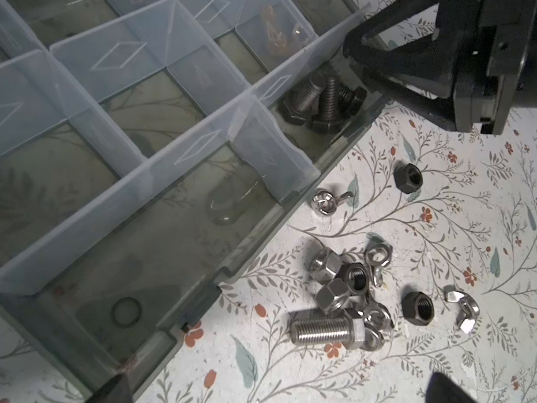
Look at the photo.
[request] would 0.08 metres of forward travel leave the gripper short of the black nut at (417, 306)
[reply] yes
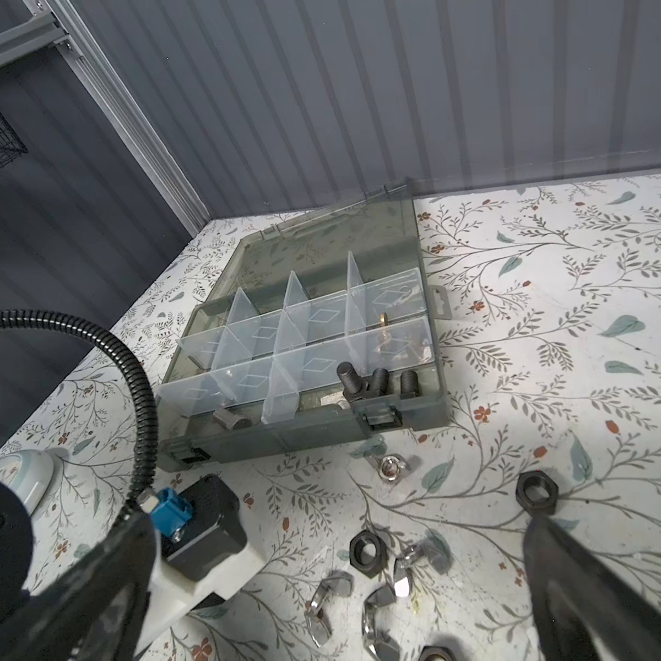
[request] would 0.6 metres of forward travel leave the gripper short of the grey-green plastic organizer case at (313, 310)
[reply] no
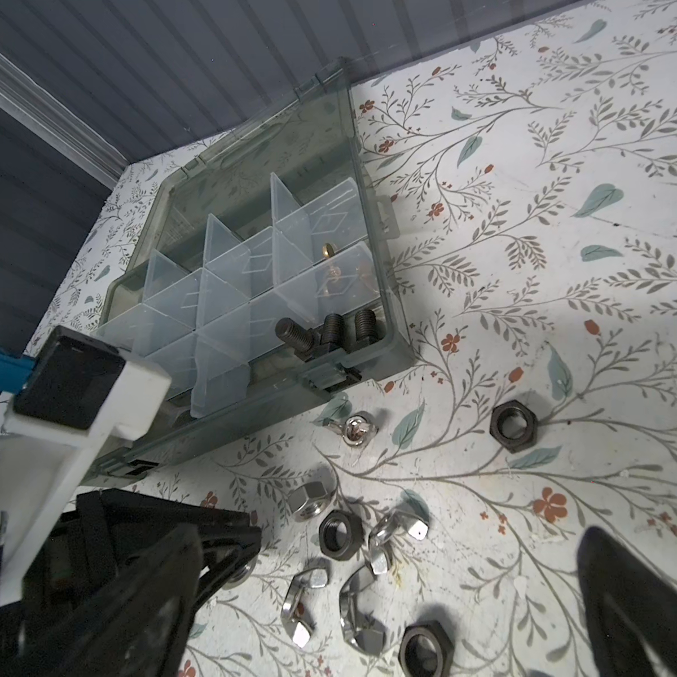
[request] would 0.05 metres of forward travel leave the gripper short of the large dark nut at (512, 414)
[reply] yes
